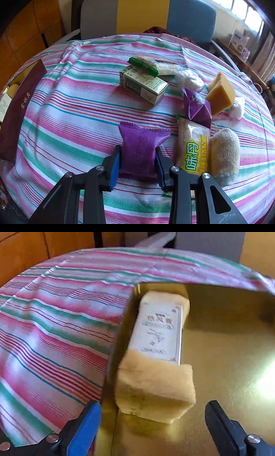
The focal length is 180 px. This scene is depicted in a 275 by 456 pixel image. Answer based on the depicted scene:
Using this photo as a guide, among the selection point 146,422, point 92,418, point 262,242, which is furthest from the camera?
point 262,242

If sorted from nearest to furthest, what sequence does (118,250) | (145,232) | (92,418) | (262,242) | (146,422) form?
(92,418)
(146,422)
(118,250)
(262,242)
(145,232)

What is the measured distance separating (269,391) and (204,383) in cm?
9.2

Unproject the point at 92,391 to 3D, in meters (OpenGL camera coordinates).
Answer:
(-0.054, -0.055, -0.201)

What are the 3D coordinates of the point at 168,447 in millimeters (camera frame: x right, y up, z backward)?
(28, -101, -151)

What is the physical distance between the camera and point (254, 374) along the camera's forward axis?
0.647 feet

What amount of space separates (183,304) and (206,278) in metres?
0.184

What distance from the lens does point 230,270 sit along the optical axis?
0.404m

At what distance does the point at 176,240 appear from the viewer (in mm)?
874

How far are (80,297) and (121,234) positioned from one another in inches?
44.10

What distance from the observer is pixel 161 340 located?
17.8cm

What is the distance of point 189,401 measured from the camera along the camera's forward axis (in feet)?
0.409

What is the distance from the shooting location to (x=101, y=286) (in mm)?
373

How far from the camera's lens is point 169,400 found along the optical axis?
12.7 cm

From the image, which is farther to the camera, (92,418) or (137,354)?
(137,354)

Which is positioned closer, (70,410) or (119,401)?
(119,401)

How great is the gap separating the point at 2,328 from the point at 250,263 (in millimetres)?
1061

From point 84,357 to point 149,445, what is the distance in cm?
14.3

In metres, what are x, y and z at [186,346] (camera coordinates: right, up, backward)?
(0.067, -0.004, -0.238)

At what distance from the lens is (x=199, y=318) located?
27.6 cm

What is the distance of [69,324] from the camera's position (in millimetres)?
293

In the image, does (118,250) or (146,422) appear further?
(118,250)

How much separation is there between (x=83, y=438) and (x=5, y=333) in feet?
1.110
